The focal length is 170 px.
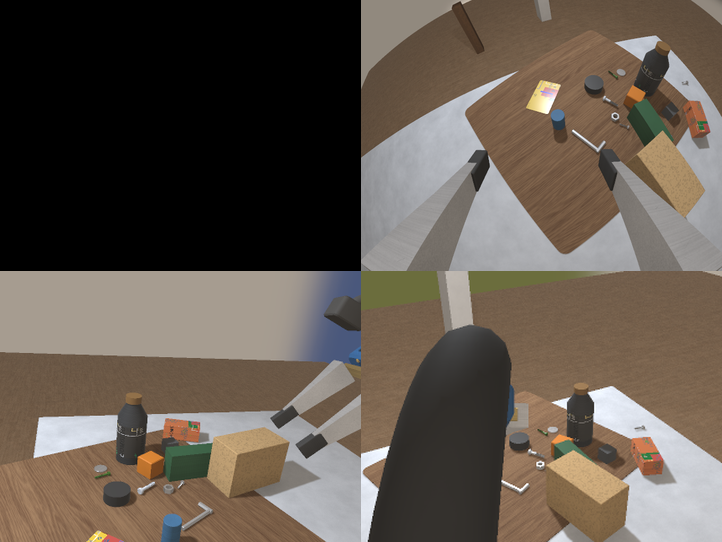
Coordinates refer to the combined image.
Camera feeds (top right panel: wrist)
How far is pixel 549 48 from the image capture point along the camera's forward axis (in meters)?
1.78

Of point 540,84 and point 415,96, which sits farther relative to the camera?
point 415,96

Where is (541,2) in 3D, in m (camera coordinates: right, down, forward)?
(0.004, -1.711, 1.769)

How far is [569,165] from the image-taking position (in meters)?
0.32

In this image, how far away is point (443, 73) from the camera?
6.432 feet

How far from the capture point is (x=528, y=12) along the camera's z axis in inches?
88.23

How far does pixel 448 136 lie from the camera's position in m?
0.40

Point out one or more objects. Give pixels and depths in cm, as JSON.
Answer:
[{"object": "box", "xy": [667, 174], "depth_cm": 20.1}, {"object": "card", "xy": [544, 97], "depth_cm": 38.9}, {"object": "bolt", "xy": [616, 77], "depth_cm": 37.6}, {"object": "nut", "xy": [613, 118], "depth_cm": 33.5}, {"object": "block", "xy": [646, 122], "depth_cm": 27.3}, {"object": "cylinder", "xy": [557, 119], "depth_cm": 31.7}]

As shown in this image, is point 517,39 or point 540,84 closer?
point 540,84

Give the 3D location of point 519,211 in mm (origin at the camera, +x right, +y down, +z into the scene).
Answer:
(-41, 143, 303)

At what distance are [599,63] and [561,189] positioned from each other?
0.33 meters

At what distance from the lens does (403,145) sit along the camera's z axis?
1.366 ft

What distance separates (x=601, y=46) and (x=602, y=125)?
0.25 metres

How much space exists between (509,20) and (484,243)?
9.178ft

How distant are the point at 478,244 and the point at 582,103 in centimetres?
37.4

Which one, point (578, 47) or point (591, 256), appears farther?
point (578, 47)

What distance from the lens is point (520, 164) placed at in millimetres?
337

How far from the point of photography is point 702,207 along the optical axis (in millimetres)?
233
